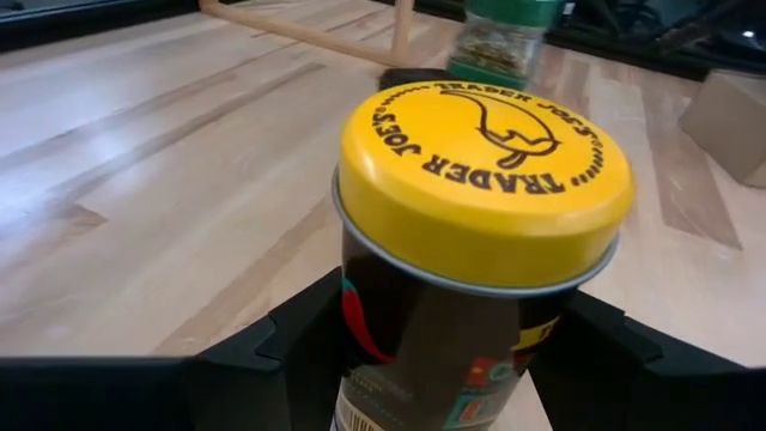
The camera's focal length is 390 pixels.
Could you estimate how far the yellow-lidded jar located at (480, 180) is from the camera?
Options: 54 millimetres | 39 millimetres
54 millimetres
Exercise: find the lateral displacement from the fingertips to the yellow-lidded jar located at (480, 180). (Unit: millimeters)
3 millimetres to the right
